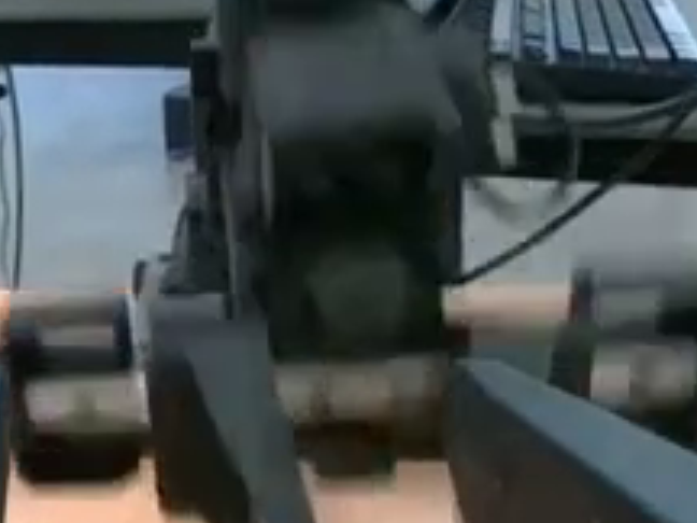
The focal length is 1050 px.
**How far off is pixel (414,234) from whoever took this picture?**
Roughly 28.3 centimeters.

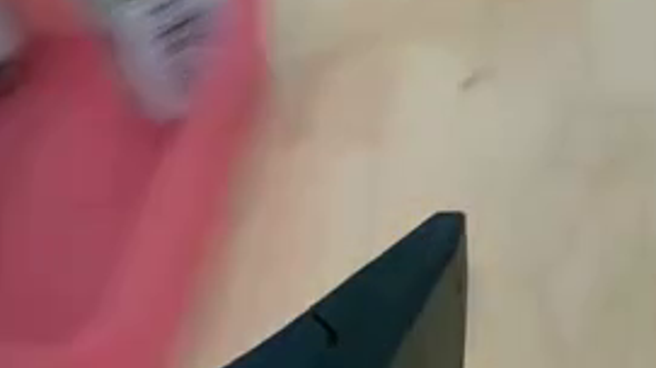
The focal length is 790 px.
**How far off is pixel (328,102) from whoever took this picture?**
Roughly 35.3 centimeters.

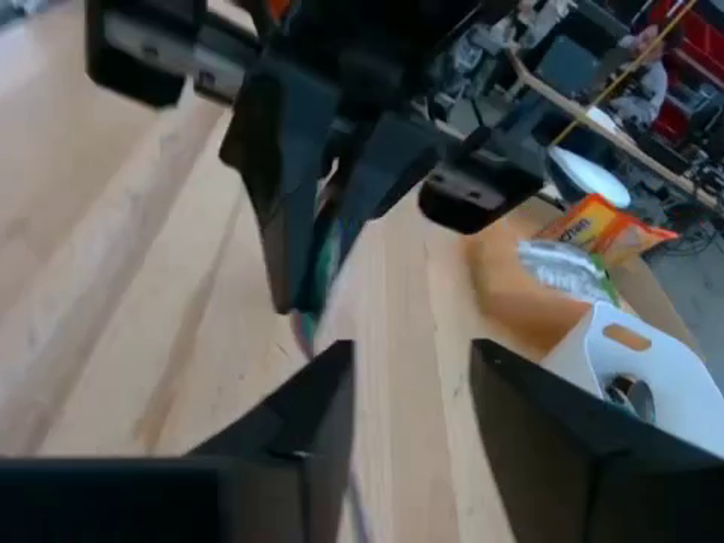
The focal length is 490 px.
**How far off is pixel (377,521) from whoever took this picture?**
Roughly 27.8 centimeters.

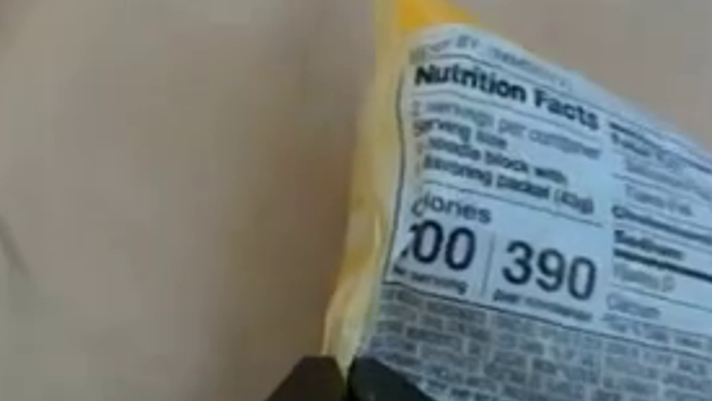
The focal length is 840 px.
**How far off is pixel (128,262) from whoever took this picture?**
Roughly 12.5 centimeters.

